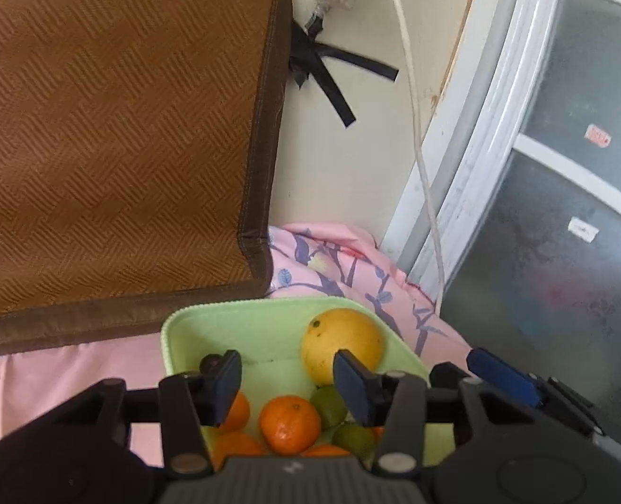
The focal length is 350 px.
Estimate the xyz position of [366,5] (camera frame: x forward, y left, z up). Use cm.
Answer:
(33.0, -6.7, 28.4)

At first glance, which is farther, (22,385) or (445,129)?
(445,129)

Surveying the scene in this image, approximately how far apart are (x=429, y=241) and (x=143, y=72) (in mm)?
443

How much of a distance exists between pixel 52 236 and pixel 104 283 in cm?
6.8

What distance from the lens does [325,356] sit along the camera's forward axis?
0.24 m

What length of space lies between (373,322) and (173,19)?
11.47 inches

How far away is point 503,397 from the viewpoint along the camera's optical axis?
81mm

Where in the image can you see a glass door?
(576,215)

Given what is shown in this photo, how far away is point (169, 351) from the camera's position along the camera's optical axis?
192 millimetres

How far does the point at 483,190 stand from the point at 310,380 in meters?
0.35

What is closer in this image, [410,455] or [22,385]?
[410,455]

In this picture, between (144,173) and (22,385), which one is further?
(144,173)

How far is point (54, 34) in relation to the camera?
17.5 centimetres

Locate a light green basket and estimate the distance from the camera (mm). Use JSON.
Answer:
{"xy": [188, 324], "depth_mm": 227}

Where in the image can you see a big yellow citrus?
(342, 345)

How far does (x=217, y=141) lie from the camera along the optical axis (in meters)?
0.30

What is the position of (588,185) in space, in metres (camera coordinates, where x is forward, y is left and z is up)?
(0.328, -0.342, 0.088)

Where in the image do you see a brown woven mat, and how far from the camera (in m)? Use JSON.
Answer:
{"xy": [90, 153], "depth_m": 0.243}

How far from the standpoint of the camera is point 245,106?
0.992 ft

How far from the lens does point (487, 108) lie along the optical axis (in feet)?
1.42

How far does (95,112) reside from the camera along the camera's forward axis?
0.23m
